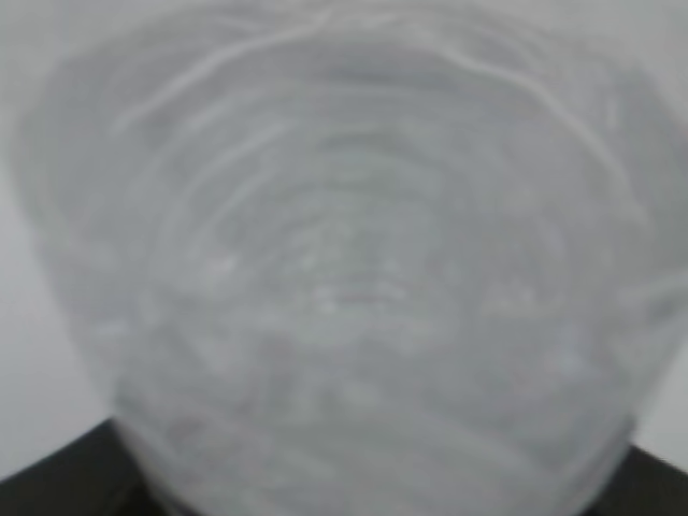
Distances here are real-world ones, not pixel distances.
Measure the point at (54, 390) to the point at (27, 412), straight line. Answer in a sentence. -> The distance of the point at (54, 390) from the point at (27, 412) is about 10 millimeters.
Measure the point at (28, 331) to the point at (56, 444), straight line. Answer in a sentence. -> The distance of the point at (28, 331) from the point at (56, 444) is about 55 millimeters.
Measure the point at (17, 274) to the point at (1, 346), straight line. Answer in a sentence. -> The distance of the point at (17, 274) from the point at (1, 346) is about 41 millimeters.
